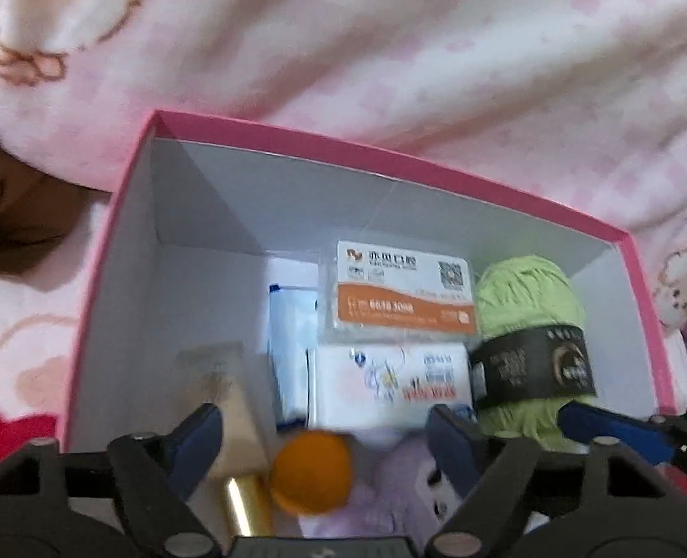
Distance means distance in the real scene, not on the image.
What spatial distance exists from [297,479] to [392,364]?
0.240ft

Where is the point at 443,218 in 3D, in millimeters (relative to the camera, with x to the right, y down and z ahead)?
(54, -33, 245)

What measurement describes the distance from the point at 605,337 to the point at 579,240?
6.6 cm

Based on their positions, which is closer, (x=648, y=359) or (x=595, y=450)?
(x=595, y=450)

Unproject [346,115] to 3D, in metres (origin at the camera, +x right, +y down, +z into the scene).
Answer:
(0.002, -0.080, 0.213)

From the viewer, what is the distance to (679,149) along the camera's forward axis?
239 millimetres

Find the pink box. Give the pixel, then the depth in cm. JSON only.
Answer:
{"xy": [377, 158], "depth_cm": 20.7}

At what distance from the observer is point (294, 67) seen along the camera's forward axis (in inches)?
7.61

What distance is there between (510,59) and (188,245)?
20.9 centimetres

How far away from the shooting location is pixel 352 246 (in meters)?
0.251

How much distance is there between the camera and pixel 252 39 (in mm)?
177

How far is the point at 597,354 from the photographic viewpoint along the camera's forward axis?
0.872ft

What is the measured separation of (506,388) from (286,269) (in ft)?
0.484

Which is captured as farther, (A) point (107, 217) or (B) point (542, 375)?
(B) point (542, 375)

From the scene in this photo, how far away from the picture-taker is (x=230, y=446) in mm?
193

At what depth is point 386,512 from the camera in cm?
20.6

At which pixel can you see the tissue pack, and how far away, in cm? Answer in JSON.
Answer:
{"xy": [390, 384], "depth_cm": 22.1}

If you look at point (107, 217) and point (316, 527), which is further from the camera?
point (316, 527)

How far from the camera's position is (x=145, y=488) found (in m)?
0.069
